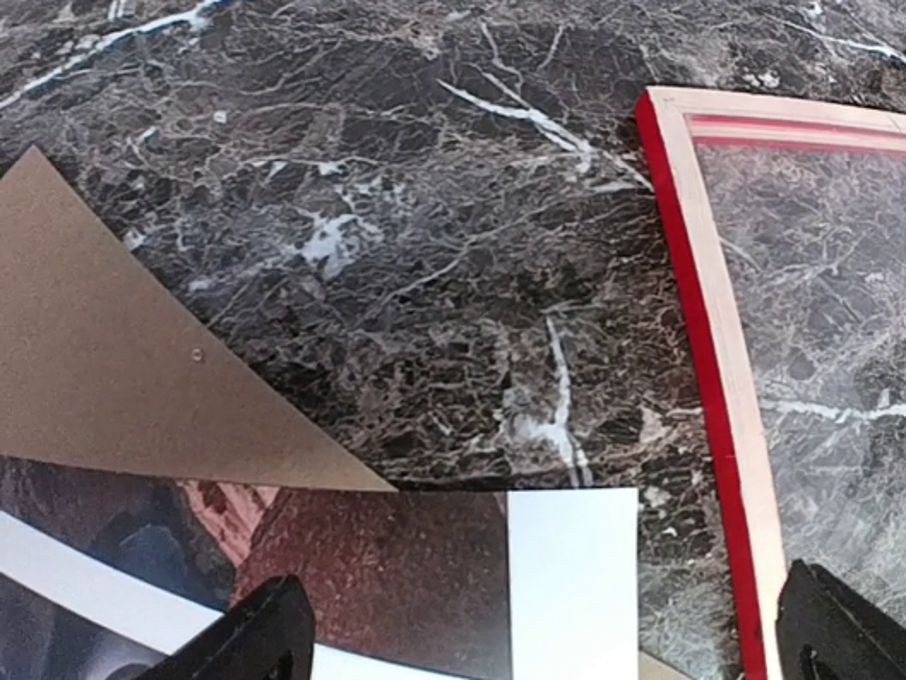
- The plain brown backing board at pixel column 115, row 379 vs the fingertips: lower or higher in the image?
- In the image, the plain brown backing board at pixel column 115, row 379 appears higher than the fingertips.
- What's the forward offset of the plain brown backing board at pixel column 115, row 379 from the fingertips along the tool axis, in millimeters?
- Roughly 97 mm ahead of the tips.
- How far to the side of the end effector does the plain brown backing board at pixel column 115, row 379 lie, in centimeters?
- It comes to 16.7 cm to the left.
